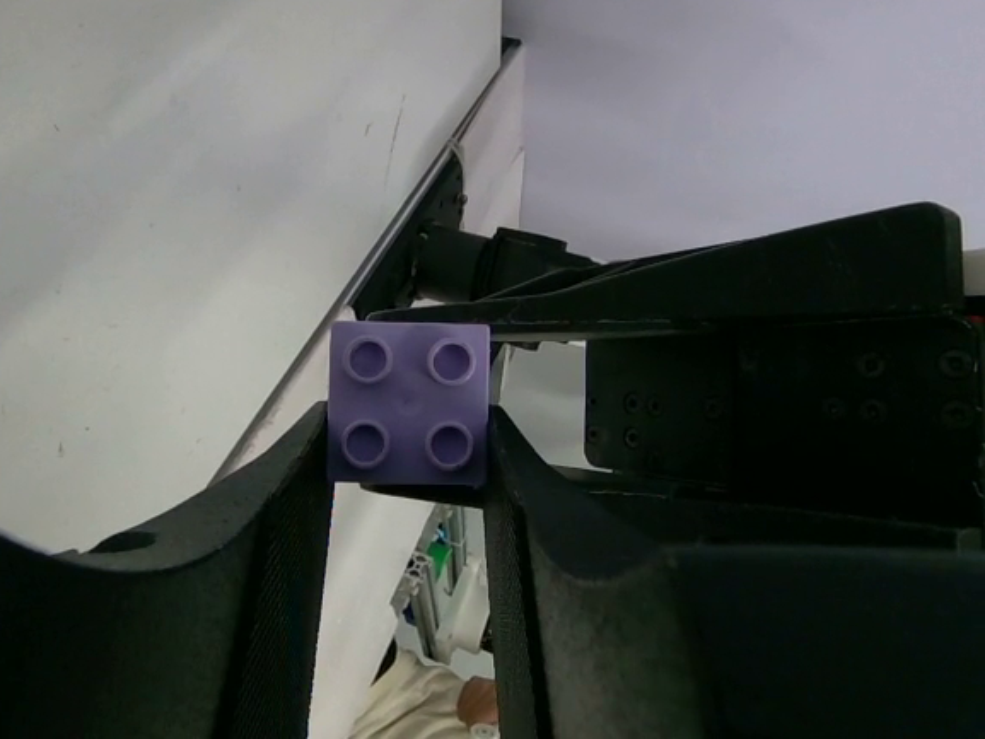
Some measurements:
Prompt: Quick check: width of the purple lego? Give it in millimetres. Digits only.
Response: 31

